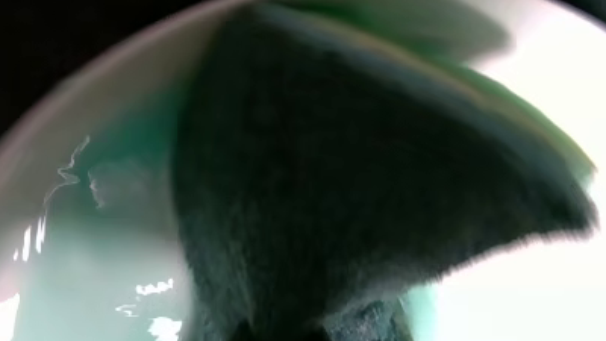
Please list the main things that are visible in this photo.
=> A dark, fuzzy piece of fabric and a glossy, pale surface with a green tint are visible.
What's the range from the camera to the cloth near (350, 158)? No need to be exact.
=> Roughly 89 mm.
Which one's further back, the spot at (549, 290) or the spot at (488, 64)?
=> The spot at (549, 290).
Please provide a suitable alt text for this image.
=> A blurry close-up of dark, fuzzy fabric against a shiny, pale green and white surface.
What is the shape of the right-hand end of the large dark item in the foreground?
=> It narrows to a blunt, rounded point.
